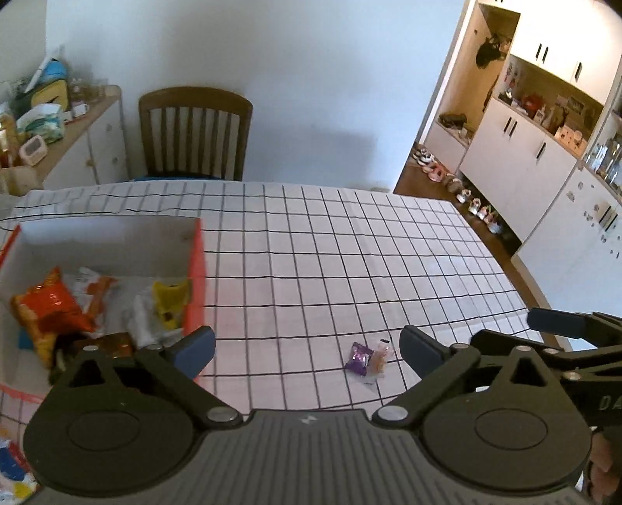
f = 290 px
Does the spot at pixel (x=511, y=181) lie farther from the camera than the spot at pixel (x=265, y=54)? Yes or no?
Yes.
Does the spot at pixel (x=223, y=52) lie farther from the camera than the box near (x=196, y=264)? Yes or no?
Yes.
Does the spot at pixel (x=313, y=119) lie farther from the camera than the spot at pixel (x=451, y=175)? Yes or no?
No.
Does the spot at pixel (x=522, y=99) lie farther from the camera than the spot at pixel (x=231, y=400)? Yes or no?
Yes.
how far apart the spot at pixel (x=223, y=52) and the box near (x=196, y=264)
88.7 cm.
